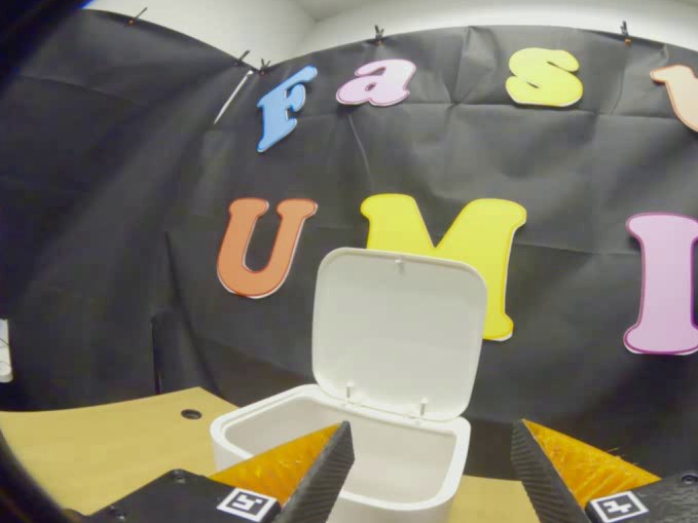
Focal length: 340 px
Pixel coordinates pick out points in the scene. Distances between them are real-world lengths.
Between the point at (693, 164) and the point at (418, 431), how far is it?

Roughly 30.1 inches

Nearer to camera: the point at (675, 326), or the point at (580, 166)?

The point at (675, 326)

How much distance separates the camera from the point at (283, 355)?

Roughly 29.5 inches

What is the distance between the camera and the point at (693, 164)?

Roughly 13.9 inches

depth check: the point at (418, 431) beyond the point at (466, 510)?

No

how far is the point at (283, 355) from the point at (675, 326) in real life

Roughly 32.8 inches

